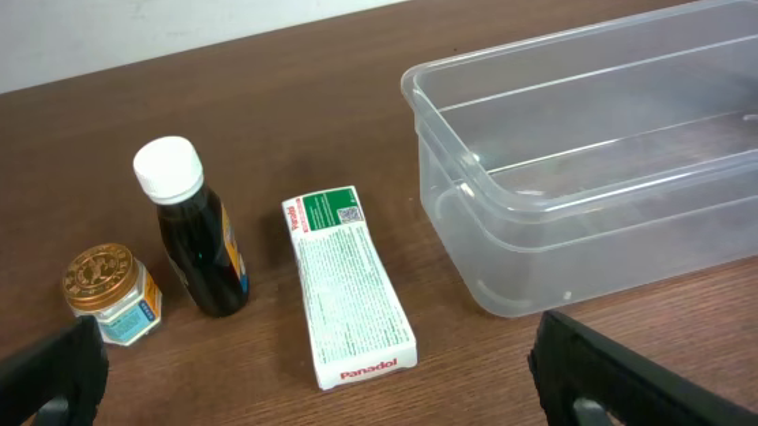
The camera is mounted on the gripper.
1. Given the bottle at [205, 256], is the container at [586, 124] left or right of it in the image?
Right.
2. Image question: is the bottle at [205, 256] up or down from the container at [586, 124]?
Down.
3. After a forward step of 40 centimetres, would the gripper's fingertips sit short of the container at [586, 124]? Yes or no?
No.
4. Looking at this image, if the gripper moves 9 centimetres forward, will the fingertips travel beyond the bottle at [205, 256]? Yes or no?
No.
